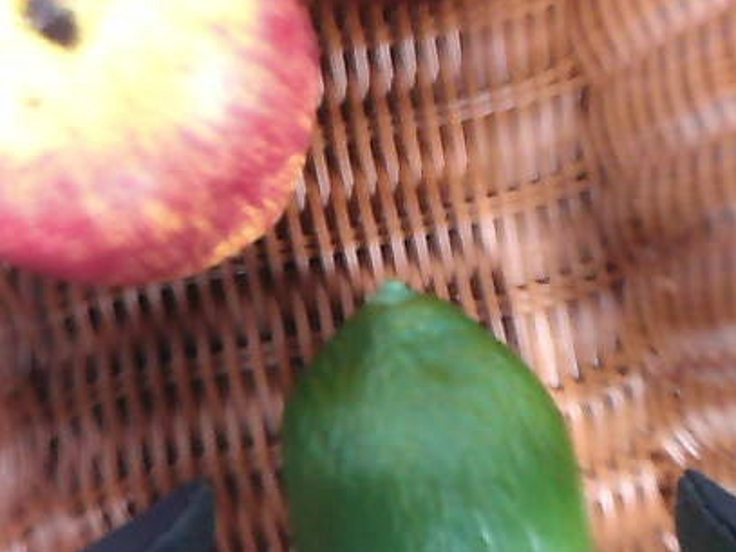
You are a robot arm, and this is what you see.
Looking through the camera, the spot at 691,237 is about 166 mm away.
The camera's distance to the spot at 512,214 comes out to 193 mm.
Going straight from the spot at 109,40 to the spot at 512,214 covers 100 mm.
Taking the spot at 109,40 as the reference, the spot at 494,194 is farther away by 68 mm.
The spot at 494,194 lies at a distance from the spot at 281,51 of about 73 mm.
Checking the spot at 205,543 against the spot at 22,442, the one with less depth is the spot at 205,543.
